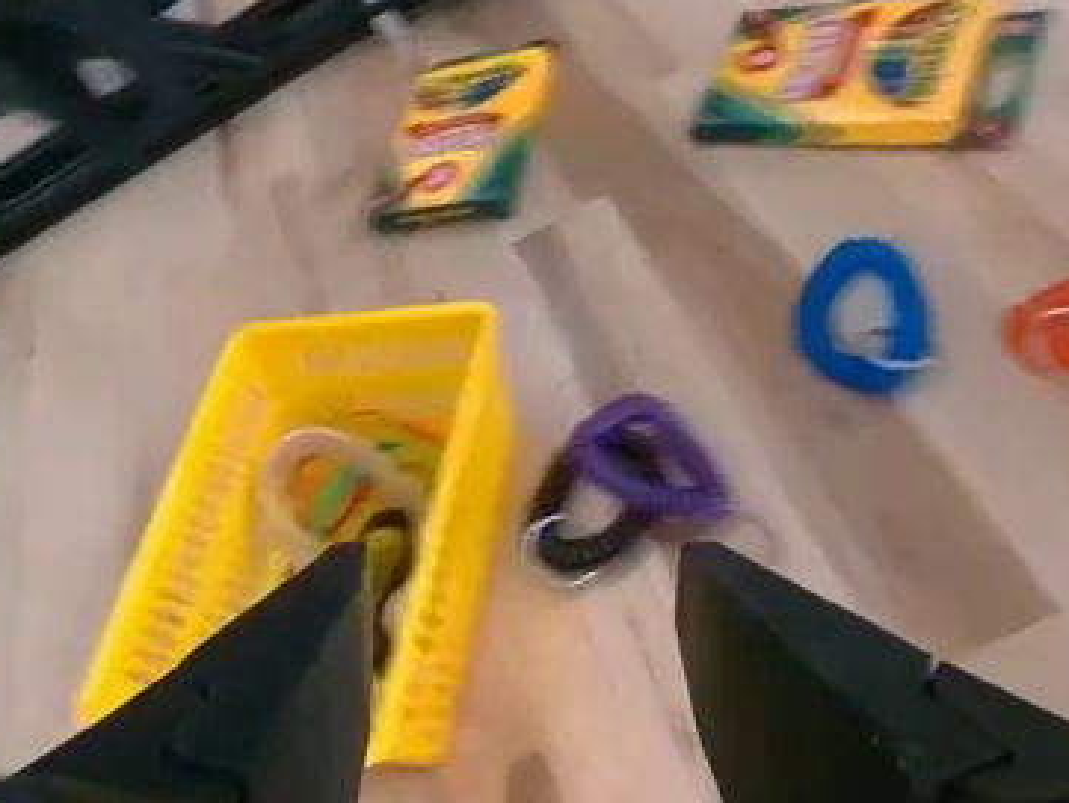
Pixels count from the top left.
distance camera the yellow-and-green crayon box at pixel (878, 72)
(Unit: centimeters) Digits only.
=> 36.1
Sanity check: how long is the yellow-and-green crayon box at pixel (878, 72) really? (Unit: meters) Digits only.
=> 0.114
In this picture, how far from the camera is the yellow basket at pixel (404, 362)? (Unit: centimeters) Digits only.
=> 34.6
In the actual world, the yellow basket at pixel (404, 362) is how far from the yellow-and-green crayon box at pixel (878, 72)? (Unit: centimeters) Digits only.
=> 21.0
